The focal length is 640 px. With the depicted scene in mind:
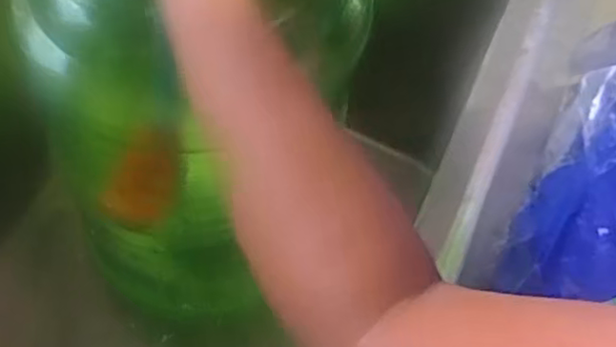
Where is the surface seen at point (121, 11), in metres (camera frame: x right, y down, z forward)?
(-0.116, -0.100, 0.377)

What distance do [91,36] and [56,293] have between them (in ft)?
1.626

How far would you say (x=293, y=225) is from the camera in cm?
27.9

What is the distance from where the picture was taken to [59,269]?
788 mm

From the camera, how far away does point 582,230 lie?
28.4 centimetres

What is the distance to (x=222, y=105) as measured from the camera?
29.7cm

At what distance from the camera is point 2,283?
2.431 feet

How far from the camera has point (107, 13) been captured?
37.4 centimetres

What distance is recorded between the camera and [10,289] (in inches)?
29.29

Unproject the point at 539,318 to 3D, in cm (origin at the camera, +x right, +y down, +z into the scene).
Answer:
(7.7, 4.9, 24.0)

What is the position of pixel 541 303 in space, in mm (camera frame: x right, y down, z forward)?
(82, 46, 251)

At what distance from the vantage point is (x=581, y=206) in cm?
28.4

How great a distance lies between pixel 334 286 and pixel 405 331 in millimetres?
32

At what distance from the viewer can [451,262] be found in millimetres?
441
